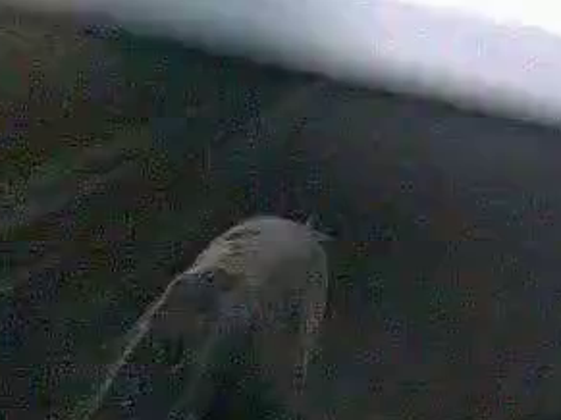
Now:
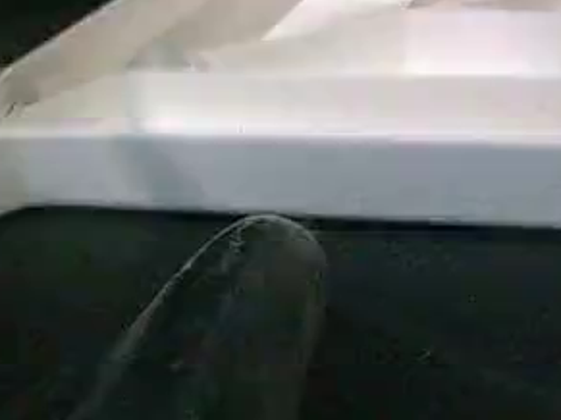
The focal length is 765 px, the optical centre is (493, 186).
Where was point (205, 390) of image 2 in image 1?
on the gripper
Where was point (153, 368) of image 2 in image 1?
on the gripper
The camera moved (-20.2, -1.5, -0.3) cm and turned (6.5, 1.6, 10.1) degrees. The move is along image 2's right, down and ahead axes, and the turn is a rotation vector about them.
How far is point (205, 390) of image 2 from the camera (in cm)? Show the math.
Match in image 1: it moves with the camera, so can't triangulate
Depth ~ 7.1 cm
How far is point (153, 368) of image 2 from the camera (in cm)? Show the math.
Match in image 1: it moves with the camera, so can't triangulate
Depth ~ 7.0 cm
